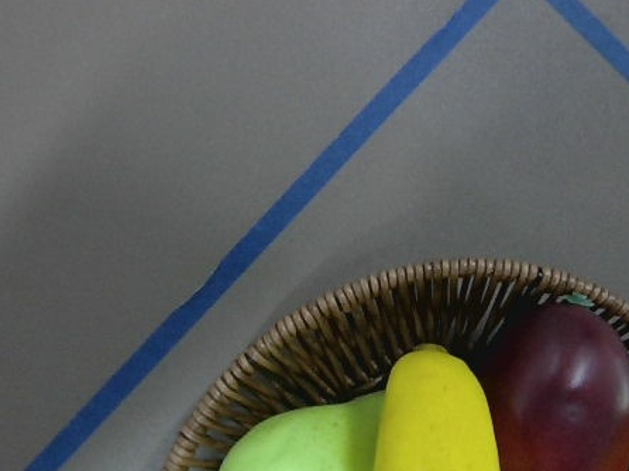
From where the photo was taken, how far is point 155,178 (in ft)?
0.885

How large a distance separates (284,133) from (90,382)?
0.129m

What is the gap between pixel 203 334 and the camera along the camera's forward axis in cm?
26.9

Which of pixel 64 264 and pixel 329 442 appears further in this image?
pixel 64 264

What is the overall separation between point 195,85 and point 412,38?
0.092m

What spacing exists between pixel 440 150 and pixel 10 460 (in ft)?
0.714

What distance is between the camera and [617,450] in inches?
7.77

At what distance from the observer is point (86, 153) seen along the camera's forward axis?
26.9cm

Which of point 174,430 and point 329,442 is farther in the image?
point 174,430

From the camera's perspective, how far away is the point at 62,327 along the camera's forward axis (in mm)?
268

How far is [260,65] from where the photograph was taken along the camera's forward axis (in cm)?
27.2

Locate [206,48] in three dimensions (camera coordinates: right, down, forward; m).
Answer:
(-0.043, -0.075, 0.271)

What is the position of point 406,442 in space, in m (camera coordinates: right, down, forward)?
(0.025, 0.056, 0.171)

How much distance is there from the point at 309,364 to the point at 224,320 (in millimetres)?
45

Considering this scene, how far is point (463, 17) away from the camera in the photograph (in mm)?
275

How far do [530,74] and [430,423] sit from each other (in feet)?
0.553

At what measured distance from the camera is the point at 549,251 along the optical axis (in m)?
0.274

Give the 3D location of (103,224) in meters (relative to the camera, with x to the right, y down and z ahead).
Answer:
(-0.085, -0.004, 0.269)

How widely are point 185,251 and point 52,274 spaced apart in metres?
0.053

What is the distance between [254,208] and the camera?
27.1 centimetres

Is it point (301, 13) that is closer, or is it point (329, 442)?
point (329, 442)
